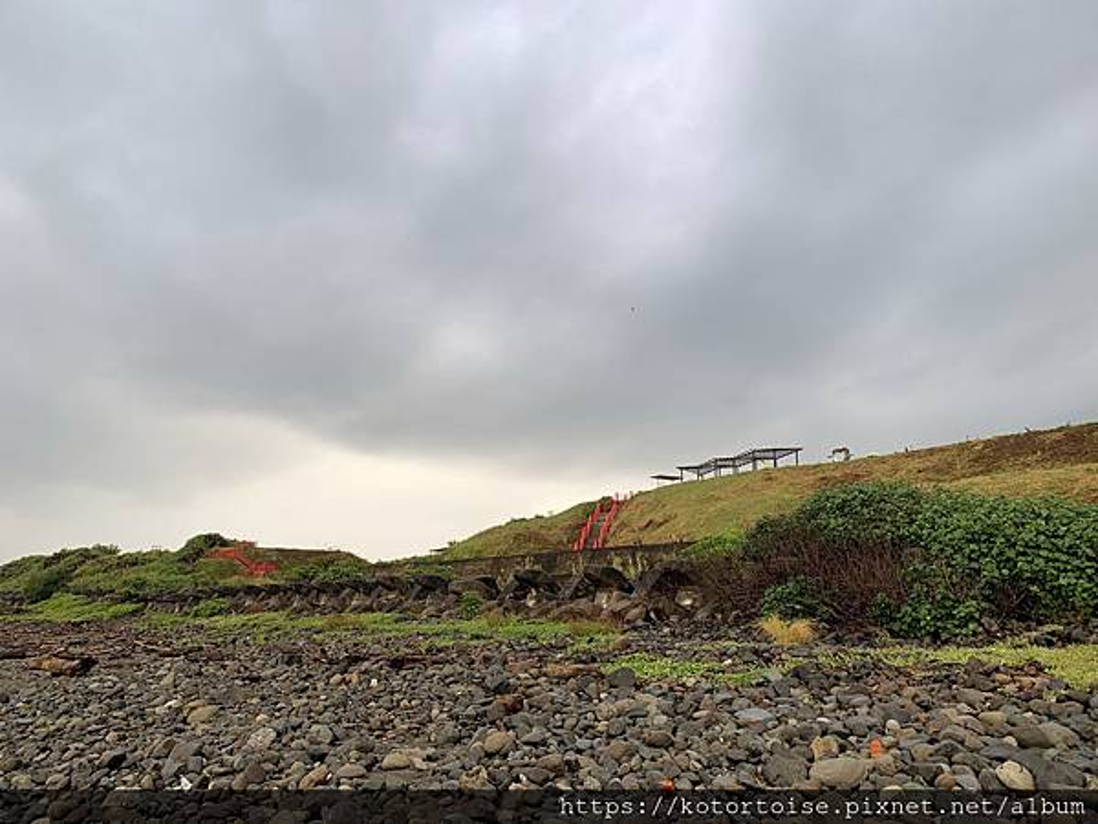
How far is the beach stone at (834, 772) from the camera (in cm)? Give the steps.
Opposite edges: (809, 770), (867, 774)
Actual span ≈ 26.7 cm
Span in the image = √((867 − 809)² + (774 − 770)²) = 58 px
Focal length ≈ 760 px
Distance = focal length × actual span ÷ span in the image = 760 × 26.7 ÷ 58 = 349.9 cm
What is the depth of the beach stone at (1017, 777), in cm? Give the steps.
Opposite edges: (997, 765), (1034, 789)
Actual span ≈ 19.2 cm
Span in the image = √((1034 − 997)² + (789 − 765)²) = 44 px
Distance = focal length × actual span ÷ span in the image = 760 × 19.2 ÷ 44 = 331.6 cm
